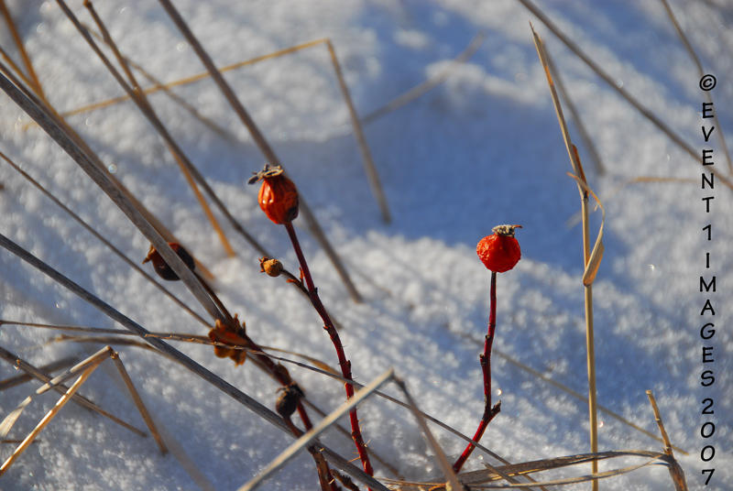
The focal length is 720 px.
1. What's nearer the camera in this picture, the dried berry at (277,194) or point (712,377)?
The dried berry at (277,194).
2. What's nearer the camera in this picture, the red stem at (337,346) or point (344,322)?
The red stem at (337,346).
3. What's nearer the camera in this picture, the dark seed pod at (164,266) or point (691,351)?
The dark seed pod at (164,266).
4. What's nearer the camera in this picture, point (373,353) or the thorny stem at (487,379)?
The thorny stem at (487,379).
5. Please give distance of the red stem at (337,346) from the thorny stem at (487,379).
Approx. 4.3 cm.
6. Determine the distance from the dark seed pod at (164,266) to point (691,351).
Approx. 18.5 cm.
